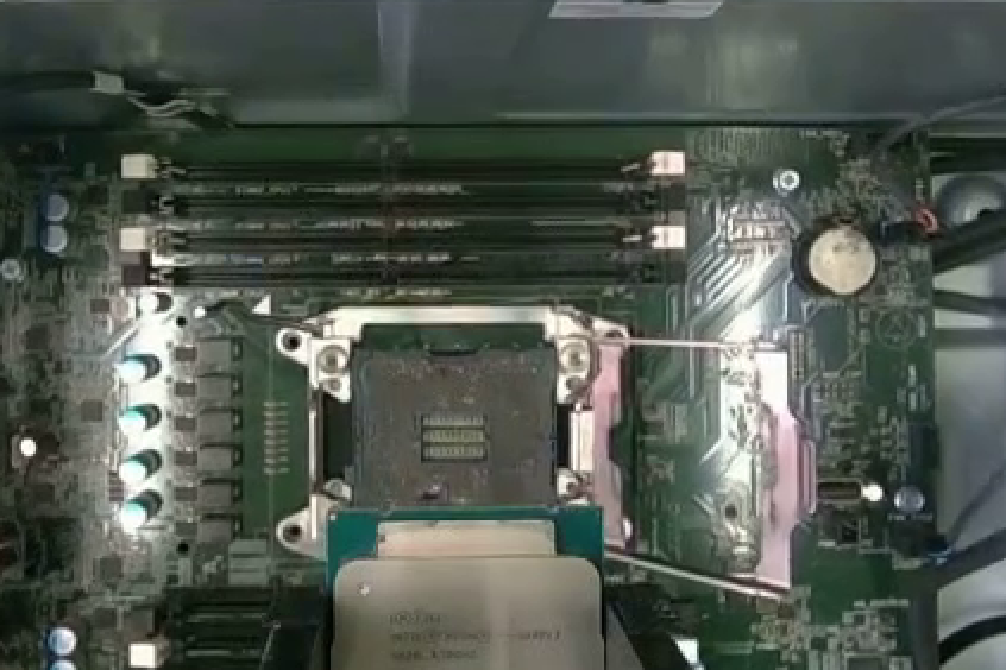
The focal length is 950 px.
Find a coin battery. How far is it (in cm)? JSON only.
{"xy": [833, 257], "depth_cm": 27.4}
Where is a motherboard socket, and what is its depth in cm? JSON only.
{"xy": [448, 431], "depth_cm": 27.4}
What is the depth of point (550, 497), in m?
0.27
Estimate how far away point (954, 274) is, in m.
0.29
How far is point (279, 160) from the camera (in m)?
0.28
